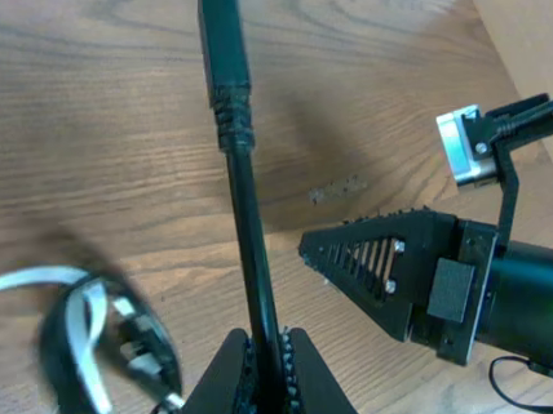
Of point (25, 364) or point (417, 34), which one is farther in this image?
point (417, 34)

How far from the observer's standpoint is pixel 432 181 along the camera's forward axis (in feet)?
1.72

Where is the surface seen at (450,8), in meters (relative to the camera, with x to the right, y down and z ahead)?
(0.297, -0.341, 0.718)

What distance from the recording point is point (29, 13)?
31.9cm

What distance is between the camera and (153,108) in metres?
0.35

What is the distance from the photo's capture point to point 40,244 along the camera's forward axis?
27.4 centimetres

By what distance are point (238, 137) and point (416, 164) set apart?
46.5 cm

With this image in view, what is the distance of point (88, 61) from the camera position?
333 millimetres

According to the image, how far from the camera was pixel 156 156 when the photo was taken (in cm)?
33.8

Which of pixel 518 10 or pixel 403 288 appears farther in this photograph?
pixel 518 10

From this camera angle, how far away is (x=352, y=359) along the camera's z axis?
0.38 metres

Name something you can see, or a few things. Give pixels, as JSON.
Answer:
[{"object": "black cable", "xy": [243, 217]}, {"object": "black plug", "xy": [221, 35]}]

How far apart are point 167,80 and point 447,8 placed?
1.856 ft

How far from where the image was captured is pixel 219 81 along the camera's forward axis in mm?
95

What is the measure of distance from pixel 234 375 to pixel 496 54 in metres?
0.85

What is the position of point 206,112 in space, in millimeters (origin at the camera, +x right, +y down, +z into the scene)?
(-64, -85, 378)

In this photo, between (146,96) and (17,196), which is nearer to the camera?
(17,196)

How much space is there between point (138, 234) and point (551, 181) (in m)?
0.68
